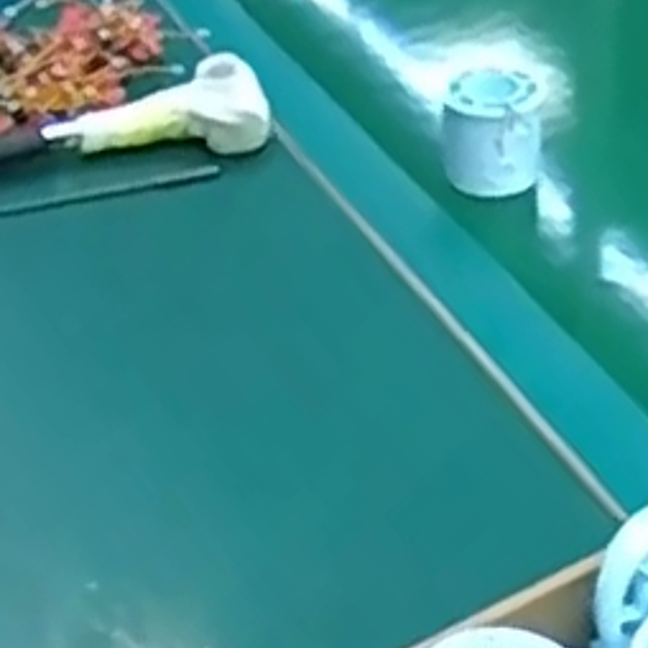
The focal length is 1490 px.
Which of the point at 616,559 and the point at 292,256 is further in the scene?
the point at 292,256

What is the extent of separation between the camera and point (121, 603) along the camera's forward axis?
90.2 cm

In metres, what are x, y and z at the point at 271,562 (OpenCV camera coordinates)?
(-0.032, 0.147, 0.920)

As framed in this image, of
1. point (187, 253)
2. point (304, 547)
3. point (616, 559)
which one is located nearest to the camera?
point (616, 559)

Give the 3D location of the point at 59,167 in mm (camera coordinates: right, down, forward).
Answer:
(-145, -86, 815)

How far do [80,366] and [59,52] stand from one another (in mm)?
195

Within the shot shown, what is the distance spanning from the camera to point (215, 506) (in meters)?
0.901

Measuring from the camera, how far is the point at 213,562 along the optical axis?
2.986ft

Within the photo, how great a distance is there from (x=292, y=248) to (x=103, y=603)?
0.244 meters

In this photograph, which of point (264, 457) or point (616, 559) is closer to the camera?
point (616, 559)

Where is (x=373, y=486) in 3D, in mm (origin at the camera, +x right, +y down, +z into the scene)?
(31, 100, 924)

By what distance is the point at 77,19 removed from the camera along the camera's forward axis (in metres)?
0.895

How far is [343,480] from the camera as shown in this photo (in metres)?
0.919

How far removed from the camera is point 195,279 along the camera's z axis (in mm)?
844

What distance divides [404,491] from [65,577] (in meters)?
0.213

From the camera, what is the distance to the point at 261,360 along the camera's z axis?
87.9cm

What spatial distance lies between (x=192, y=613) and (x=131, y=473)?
10.1 centimetres

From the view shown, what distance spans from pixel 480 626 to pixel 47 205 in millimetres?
438

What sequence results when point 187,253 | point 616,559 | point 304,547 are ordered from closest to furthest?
1. point 616,559
2. point 187,253
3. point 304,547

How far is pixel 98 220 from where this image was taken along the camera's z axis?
806 millimetres

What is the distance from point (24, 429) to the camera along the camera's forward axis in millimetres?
846

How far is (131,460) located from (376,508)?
0.518 ft
